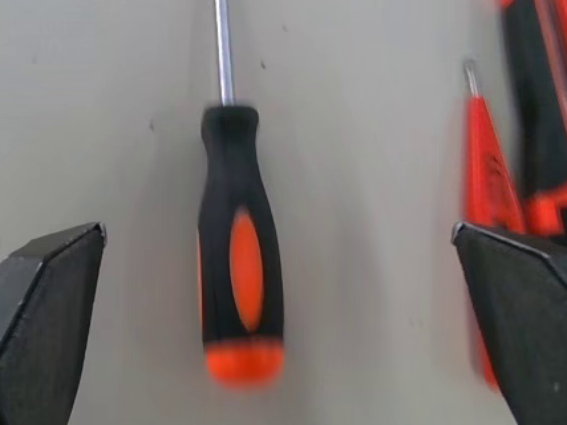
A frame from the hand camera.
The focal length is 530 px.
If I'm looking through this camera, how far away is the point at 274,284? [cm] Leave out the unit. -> 13.4
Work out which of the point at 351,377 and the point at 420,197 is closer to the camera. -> point at 351,377
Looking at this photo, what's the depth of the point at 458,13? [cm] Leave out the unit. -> 20.3
